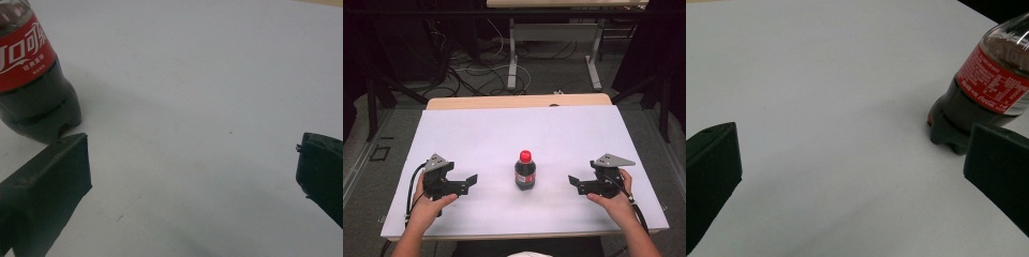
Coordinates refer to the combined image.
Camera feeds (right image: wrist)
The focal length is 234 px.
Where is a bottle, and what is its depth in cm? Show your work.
Pixel: (997, 87)
Endpoints: (976, 46), (1028, 106)
Size in pixels = √((1028 - 976)² + (106 - 46)²) = 79 px
True size ≈ 6.5 cm
Distance = focal length × true size / size in pixels = 234 × 6.5 / 79 = 19.3 cm
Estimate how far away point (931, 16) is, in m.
0.426
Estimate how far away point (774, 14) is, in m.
0.334
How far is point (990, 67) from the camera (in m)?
0.185
